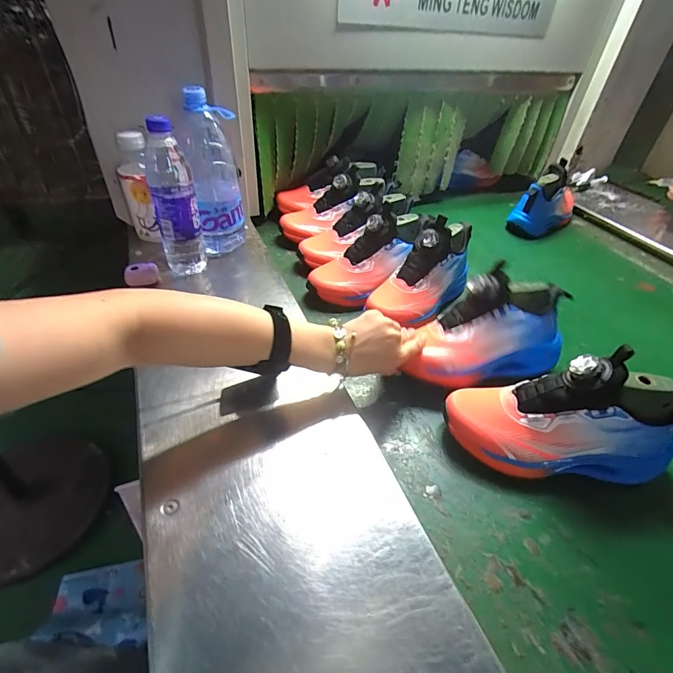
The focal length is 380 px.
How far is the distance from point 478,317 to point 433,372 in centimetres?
9.4

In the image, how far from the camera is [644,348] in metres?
0.609

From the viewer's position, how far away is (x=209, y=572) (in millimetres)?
321

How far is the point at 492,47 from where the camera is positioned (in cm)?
76.8

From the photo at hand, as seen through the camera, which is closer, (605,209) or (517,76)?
(517,76)

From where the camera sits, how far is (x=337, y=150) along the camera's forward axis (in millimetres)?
858

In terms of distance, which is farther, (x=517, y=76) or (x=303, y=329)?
(x=517, y=76)

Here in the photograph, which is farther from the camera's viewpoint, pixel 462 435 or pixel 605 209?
pixel 605 209

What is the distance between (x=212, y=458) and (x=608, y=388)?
409 mm

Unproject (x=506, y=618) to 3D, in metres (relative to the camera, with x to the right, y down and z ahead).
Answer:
(0.147, 0.244, 0.331)

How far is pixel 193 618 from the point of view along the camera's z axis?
0.976 feet

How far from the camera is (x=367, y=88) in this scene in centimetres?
74.0

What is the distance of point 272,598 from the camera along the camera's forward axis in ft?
1.011

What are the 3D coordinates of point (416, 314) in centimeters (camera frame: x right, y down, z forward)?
(12.7, -3.6, 60.9)

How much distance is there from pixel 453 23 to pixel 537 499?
0.819 meters

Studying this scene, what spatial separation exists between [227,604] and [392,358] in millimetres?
275

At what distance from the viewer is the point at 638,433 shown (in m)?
0.397

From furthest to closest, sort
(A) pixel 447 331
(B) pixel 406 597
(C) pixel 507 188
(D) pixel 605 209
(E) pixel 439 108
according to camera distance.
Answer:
(C) pixel 507 188
(D) pixel 605 209
(E) pixel 439 108
(A) pixel 447 331
(B) pixel 406 597

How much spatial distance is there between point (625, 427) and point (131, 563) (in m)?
1.107

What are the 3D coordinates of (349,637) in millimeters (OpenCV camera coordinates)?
(10, 228, 289)

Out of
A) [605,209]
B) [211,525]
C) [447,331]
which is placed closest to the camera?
[211,525]

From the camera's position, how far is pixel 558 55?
84.8cm

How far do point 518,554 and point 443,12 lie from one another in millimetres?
858
